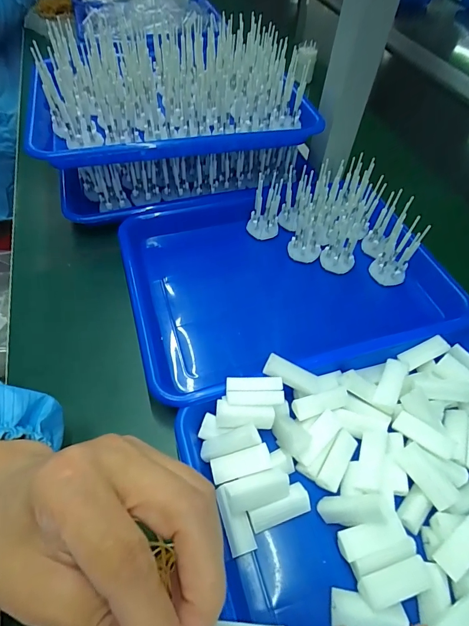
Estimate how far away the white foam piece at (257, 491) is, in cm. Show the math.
Opposite edges: (218, 504), (289, 480)
Actual span ≈ 5.5 cm
Apparent span = √((289 − 218)² + (504 − 480)²) = 75 px
Focal length ≈ 360 px
Distance from the camera = focal length × actual span ÷ apparent span = 360 × 5.5 ÷ 75 = 26.4 cm
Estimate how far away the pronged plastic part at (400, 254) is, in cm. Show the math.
Opposite edges: (429, 225), (380, 285)
Actual span ≈ 8.3 cm
Apparent span = √((429 − 380)² + (285 − 225)²) = 77 px
Distance from the camera = focal length × actual span ÷ apparent span = 360 × 8.3 ÷ 77 = 38.8 cm
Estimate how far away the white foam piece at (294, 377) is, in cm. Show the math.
Opposite edges: (266, 361), (319, 390)
Actual span ≈ 5.1 cm
Apparent span = √((319 − 266)² + (390 − 361)²) = 60 px
Distance from the camera = focal length × actual span ÷ apparent span = 360 × 5.1 ÷ 60 = 30.6 cm
